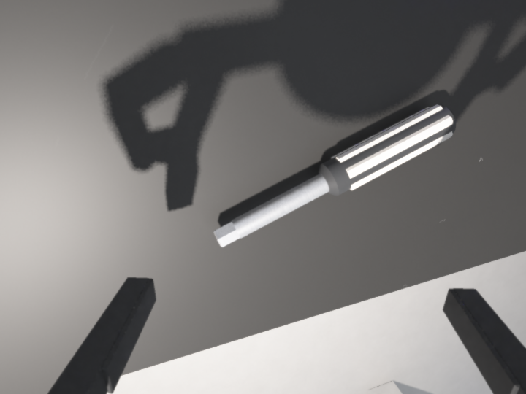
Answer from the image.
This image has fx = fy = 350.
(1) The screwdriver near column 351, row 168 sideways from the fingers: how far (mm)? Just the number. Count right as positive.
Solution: +27
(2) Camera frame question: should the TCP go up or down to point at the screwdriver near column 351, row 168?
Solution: up
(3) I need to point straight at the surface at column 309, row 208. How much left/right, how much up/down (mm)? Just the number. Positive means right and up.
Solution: [+9, +2]
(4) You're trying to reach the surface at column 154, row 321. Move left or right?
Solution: left
